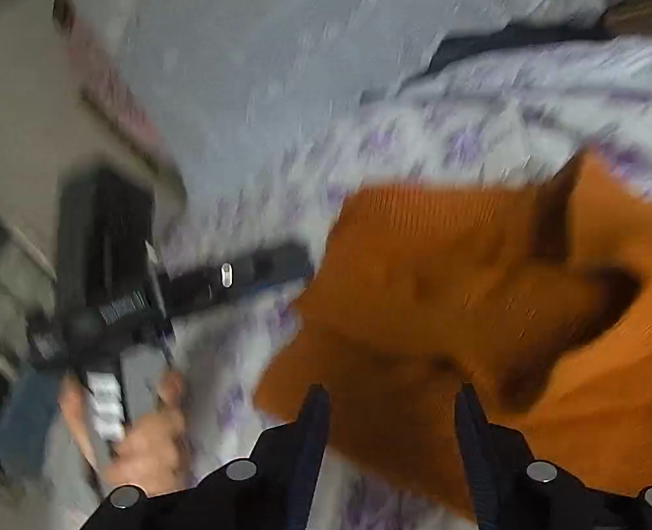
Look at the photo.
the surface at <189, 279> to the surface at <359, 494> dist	5 inches
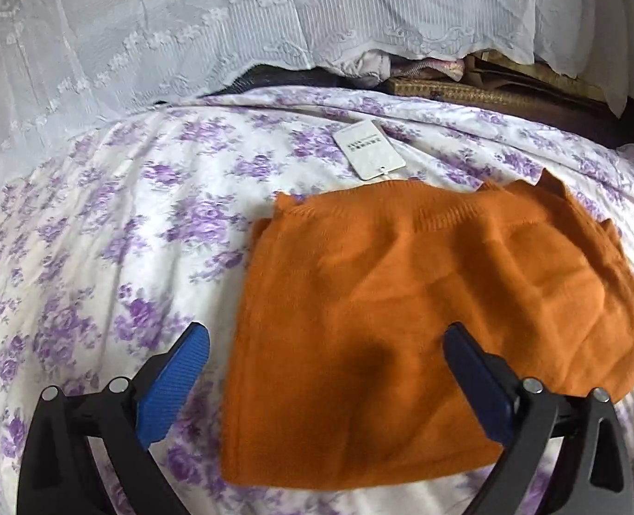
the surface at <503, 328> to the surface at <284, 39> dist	21 inches
